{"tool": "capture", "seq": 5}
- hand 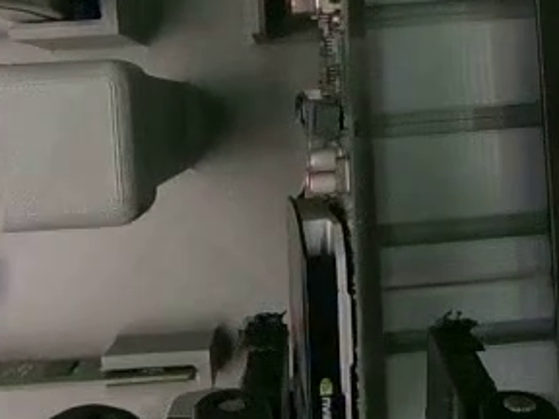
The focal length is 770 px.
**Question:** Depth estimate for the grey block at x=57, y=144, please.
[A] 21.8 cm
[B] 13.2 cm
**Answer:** B

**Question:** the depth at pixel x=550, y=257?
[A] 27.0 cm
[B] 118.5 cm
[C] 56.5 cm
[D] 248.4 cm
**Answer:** A

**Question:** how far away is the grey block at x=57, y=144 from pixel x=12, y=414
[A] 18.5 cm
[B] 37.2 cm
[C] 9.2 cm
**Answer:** A

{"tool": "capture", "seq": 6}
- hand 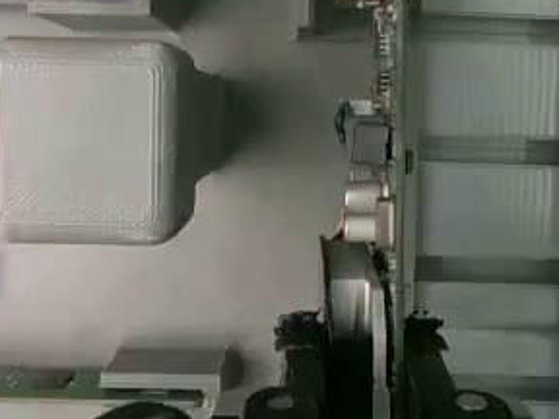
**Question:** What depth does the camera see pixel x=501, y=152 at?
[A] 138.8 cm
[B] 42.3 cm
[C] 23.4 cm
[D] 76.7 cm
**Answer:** C

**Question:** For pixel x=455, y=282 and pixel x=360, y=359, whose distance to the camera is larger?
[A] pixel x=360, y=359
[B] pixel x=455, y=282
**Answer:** B

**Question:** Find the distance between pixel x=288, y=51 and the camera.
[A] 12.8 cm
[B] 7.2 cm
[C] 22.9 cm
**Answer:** C

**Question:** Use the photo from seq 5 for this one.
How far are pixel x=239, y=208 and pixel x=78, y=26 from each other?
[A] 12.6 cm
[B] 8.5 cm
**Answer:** B

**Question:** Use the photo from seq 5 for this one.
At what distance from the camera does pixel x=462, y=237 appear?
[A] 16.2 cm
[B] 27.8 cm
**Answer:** B

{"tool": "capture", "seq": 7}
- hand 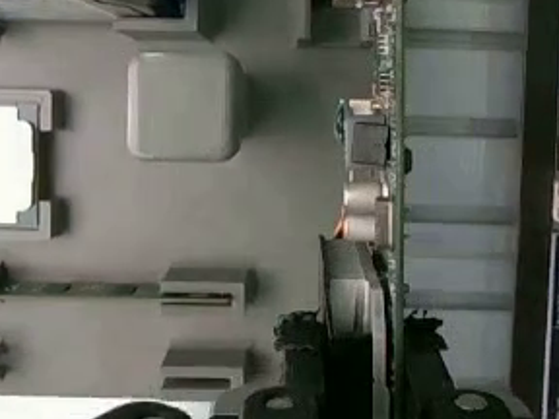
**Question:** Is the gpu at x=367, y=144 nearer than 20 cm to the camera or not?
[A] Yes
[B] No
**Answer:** A

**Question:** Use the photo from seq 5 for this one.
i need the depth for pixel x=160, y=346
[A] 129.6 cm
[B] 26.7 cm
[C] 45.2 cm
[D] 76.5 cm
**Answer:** B

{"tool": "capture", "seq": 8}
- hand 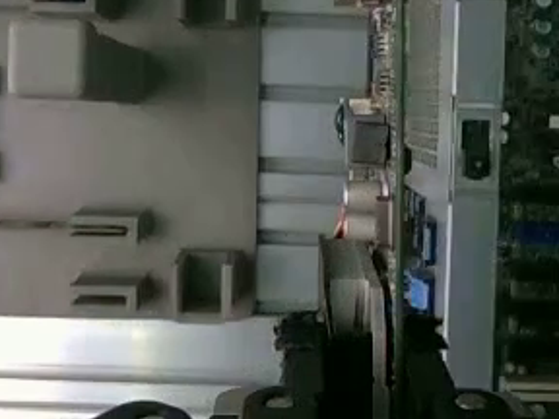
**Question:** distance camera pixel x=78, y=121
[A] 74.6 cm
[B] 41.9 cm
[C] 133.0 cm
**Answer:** B

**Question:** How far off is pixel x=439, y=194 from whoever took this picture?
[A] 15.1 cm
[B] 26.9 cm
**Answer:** B

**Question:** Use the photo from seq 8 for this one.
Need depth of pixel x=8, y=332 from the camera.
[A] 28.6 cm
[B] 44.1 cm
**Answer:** B

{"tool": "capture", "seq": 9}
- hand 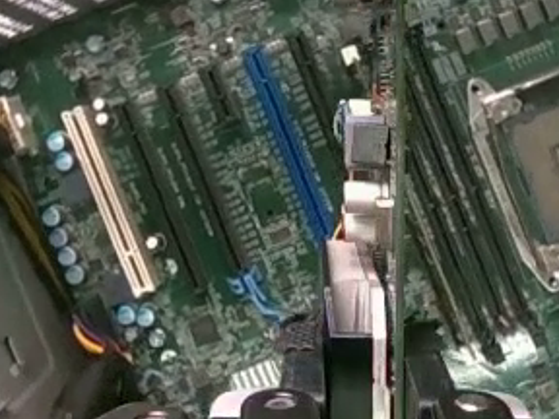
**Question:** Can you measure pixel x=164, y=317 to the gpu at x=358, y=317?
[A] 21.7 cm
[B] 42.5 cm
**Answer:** A

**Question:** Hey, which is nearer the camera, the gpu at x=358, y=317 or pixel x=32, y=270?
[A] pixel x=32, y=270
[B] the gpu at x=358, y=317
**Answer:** B

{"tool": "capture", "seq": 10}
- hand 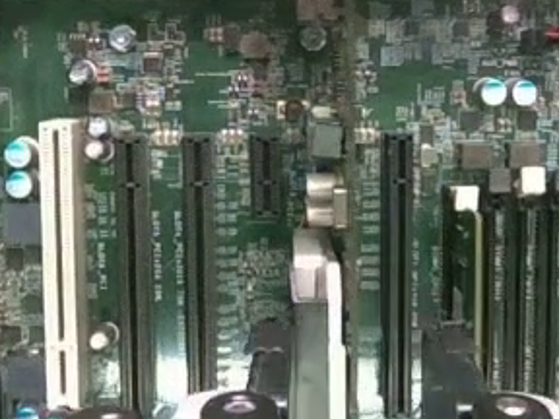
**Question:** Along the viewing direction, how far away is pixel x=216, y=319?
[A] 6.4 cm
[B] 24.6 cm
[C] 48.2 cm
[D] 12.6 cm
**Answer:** B

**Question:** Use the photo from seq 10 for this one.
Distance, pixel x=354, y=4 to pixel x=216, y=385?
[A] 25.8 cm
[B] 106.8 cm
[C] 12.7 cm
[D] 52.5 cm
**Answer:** C

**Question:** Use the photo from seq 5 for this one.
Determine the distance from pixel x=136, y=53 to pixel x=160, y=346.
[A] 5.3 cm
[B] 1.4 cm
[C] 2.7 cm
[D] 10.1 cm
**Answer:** D

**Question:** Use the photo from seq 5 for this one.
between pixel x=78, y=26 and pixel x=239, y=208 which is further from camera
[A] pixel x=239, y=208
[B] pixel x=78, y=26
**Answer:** A

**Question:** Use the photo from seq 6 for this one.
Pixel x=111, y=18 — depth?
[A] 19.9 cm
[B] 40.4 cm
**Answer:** A

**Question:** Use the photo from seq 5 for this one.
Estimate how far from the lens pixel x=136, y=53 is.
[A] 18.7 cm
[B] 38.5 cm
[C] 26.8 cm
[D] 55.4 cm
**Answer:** C

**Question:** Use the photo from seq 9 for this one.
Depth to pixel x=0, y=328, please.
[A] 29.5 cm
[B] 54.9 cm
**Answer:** A

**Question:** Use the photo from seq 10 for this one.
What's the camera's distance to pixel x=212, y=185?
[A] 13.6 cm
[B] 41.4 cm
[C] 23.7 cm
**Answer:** C

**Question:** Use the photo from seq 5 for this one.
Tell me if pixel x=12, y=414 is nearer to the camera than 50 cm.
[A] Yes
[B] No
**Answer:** A

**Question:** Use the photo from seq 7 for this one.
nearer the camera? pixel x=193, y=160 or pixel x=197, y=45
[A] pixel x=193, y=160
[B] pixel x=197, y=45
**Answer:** A

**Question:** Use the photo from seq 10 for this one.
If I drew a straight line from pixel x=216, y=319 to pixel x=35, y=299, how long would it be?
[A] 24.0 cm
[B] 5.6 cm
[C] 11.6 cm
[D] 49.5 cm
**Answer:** B

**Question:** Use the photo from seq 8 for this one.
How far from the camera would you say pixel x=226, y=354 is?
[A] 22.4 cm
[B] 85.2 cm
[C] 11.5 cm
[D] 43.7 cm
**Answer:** D

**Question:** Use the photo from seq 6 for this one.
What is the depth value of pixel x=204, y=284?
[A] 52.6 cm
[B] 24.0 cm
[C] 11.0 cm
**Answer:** B

